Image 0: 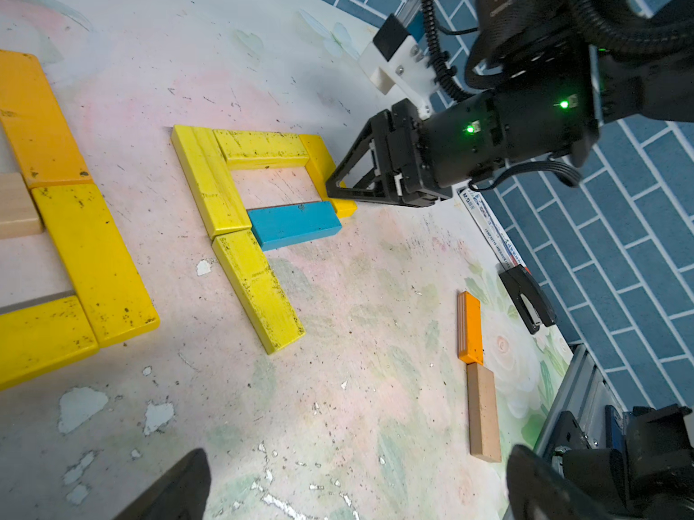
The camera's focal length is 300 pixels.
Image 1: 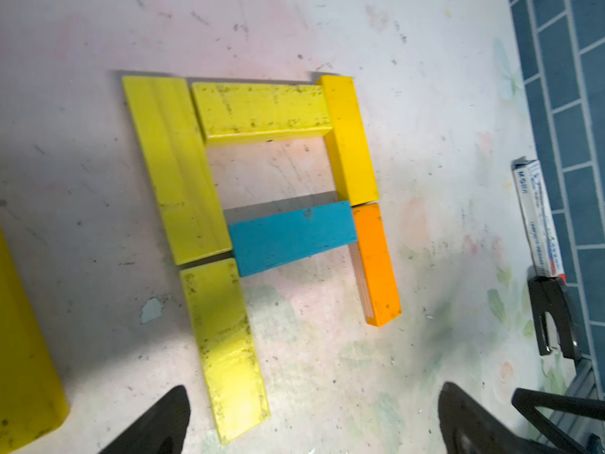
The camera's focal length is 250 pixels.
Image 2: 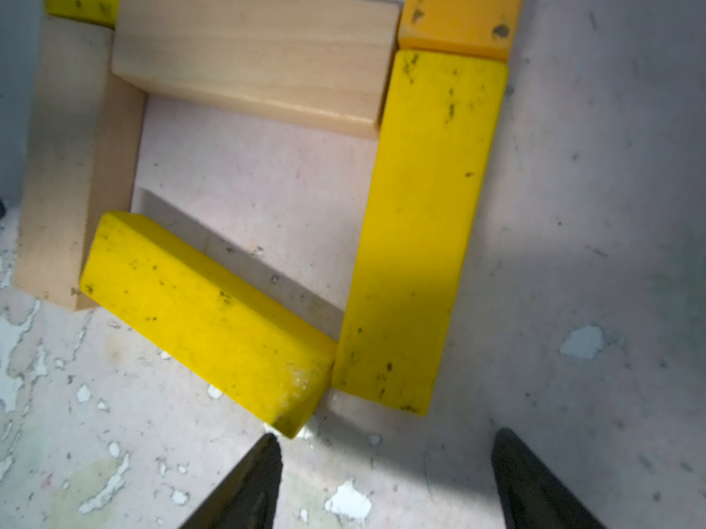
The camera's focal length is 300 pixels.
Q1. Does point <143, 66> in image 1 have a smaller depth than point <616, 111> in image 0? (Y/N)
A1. Y.

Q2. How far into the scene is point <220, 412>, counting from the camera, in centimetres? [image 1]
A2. About 13.1 centimeters.

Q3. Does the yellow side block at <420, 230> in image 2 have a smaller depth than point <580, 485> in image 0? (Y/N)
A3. Y.

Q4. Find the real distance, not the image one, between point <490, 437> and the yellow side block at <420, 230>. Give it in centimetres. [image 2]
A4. About 6.8 centimeters.

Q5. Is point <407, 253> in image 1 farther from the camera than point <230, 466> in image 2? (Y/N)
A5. Y.

